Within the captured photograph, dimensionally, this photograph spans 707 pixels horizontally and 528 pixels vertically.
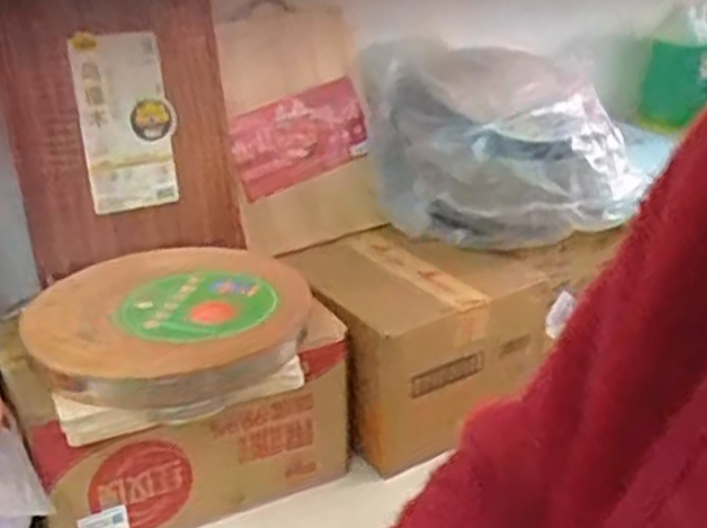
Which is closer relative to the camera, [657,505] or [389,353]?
[657,505]

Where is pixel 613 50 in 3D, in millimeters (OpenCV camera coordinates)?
(529, -433, 1887)

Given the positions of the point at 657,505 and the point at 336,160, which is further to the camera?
the point at 336,160

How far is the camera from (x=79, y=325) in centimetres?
115.4

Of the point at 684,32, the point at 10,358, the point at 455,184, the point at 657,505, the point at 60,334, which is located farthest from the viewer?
the point at 684,32

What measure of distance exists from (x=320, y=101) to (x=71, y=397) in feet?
2.514

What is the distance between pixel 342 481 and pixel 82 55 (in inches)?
28.13

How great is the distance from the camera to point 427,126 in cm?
161.4

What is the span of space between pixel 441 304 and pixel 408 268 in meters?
0.143

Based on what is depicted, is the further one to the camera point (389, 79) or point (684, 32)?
point (684, 32)

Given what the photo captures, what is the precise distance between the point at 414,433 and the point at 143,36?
0.720 metres

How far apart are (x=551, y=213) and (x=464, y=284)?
16.9cm

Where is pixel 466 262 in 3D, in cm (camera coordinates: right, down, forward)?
(17.9, -0.2, 148.0)

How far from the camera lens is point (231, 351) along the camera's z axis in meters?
1.081

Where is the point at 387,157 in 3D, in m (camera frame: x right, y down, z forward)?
(0.058, -0.181, 1.581)

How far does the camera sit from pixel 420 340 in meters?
1.324

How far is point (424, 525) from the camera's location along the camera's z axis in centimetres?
33.6

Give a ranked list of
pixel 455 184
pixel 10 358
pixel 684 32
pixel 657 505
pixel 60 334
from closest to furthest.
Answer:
pixel 657 505 → pixel 60 334 → pixel 10 358 → pixel 455 184 → pixel 684 32

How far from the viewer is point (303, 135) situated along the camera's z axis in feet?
5.180

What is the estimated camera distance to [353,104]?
1.616 meters

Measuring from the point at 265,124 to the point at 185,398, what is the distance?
0.626m

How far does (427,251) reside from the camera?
4.961 ft

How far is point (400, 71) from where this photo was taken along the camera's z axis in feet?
5.438
